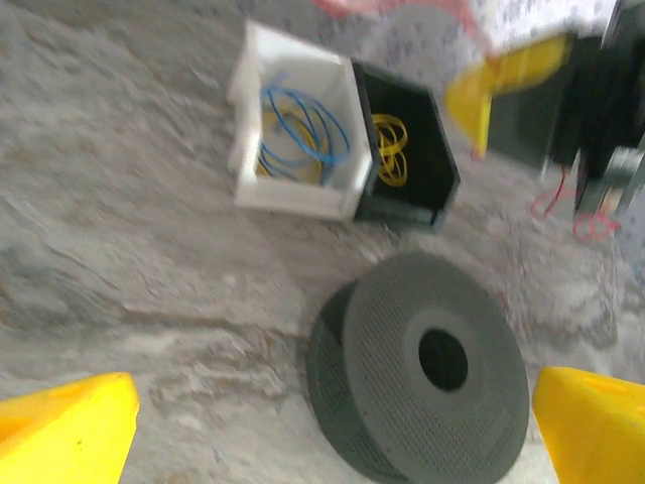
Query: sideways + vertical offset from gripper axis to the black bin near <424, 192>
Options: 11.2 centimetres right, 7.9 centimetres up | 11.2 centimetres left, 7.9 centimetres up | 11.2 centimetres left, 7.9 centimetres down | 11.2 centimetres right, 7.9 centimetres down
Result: 11.2 centimetres right, 7.9 centimetres down
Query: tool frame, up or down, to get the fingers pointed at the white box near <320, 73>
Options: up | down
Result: up
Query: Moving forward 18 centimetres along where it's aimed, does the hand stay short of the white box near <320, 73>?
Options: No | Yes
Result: Yes
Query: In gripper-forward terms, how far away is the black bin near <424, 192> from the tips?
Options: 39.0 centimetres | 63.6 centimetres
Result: 39.0 centimetres
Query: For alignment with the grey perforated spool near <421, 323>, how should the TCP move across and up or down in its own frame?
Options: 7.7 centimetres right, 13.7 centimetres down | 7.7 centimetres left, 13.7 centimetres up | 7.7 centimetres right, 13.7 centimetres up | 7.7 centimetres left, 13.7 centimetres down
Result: 7.7 centimetres right, 13.7 centimetres down
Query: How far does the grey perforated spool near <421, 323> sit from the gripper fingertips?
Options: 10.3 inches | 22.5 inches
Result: 10.3 inches
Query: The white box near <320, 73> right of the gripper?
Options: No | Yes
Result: No
